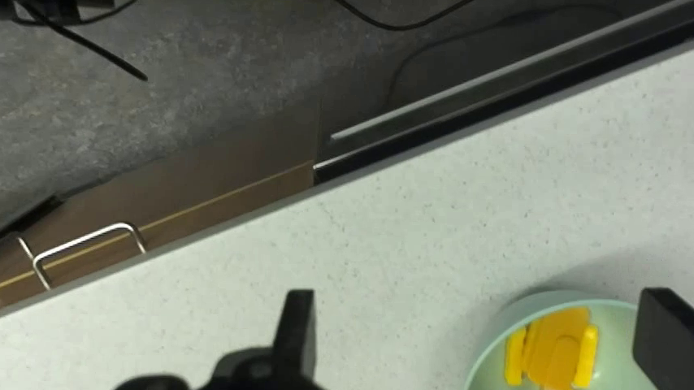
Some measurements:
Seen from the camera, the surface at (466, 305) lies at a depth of 18.7 in.
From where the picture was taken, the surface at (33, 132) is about 53.2 in away.
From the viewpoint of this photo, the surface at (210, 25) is 50.8 in away.
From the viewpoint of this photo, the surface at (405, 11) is 50.3 in away.
